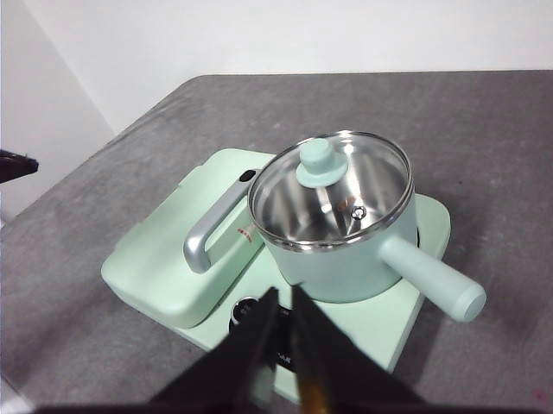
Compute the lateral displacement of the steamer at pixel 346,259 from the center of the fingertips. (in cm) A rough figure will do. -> Right by 5 cm.
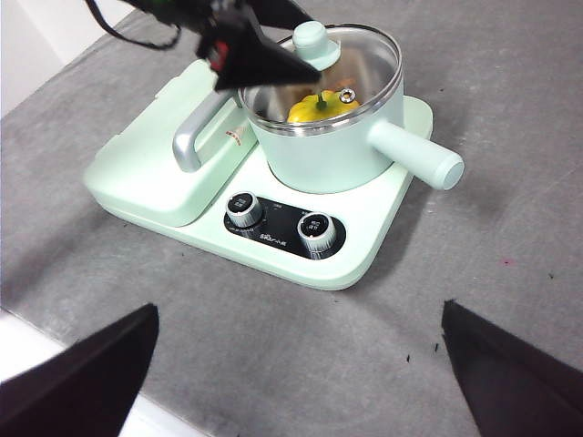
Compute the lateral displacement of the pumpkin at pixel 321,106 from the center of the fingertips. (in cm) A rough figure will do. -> Right by 2 cm.
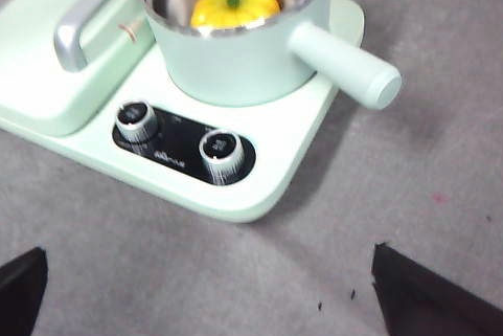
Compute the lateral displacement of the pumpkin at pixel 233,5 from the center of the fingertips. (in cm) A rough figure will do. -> Right by 2 cm.
